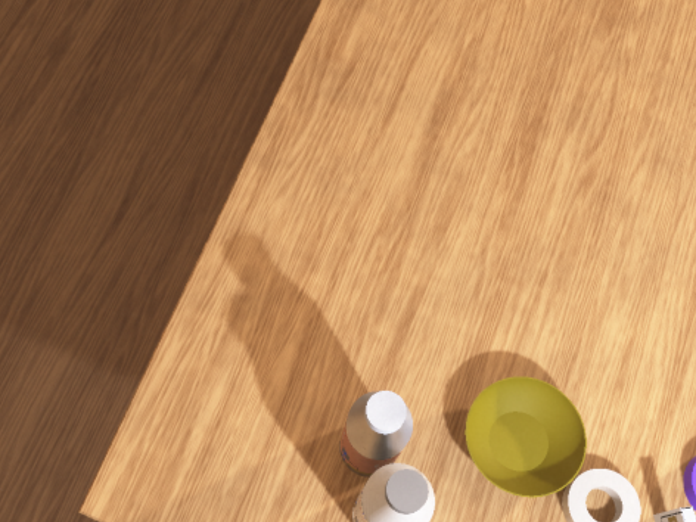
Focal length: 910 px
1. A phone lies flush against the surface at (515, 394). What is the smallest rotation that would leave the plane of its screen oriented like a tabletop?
about 43°
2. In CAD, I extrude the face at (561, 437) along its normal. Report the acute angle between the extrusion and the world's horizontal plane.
about 51°
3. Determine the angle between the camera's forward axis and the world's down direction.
about 22°
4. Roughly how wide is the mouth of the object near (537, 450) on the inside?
about 10 centimeters
